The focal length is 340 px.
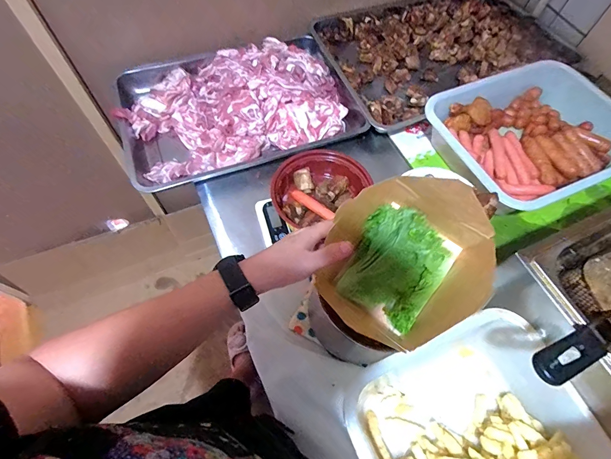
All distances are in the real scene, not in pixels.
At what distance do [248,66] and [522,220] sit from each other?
0.652 m

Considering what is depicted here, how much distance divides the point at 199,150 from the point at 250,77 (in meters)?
0.196

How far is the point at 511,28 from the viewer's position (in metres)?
0.842

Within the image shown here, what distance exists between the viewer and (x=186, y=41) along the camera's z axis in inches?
38.04

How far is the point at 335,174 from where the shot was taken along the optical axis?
0.608m

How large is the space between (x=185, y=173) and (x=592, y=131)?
851 millimetres

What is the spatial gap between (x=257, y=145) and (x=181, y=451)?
1.873ft

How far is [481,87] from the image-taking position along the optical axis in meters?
0.709

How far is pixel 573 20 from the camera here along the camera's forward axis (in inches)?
34.96

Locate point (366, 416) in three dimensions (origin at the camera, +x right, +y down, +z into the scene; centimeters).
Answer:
(8.9, 27.4, 50.0)

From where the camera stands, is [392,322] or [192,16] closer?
[392,322]

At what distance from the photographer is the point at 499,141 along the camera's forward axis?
0.683 m

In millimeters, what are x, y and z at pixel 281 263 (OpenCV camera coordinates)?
(-25, 35, 355)

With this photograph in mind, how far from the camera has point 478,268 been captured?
0.446 meters

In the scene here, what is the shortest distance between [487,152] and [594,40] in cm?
51.0

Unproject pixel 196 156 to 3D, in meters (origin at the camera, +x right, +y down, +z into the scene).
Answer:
(-0.216, -0.144, 0.674)

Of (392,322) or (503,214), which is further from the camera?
(503,214)

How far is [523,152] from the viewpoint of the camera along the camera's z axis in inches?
26.23

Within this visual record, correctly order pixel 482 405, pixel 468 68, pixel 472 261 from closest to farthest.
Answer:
pixel 472 261, pixel 482 405, pixel 468 68

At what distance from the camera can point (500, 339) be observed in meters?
0.515

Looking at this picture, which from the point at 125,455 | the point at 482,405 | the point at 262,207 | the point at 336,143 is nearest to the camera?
the point at 125,455

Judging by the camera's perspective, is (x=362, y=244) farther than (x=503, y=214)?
No

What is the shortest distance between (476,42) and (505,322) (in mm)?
733
